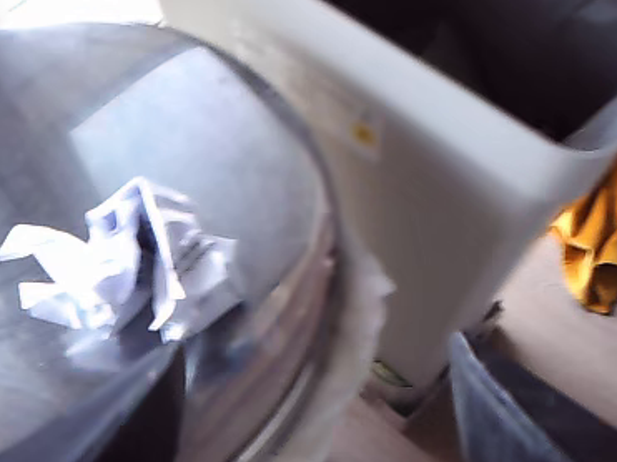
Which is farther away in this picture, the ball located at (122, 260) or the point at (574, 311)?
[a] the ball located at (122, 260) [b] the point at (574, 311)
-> [b]
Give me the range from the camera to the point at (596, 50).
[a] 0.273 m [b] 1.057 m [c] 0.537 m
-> [c]
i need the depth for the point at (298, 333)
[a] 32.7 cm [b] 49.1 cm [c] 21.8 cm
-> [a]
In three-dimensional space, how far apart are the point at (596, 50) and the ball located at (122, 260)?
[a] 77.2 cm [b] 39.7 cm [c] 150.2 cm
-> [b]
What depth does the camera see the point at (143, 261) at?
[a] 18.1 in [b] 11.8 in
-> [b]
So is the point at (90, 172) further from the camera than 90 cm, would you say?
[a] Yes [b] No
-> [b]
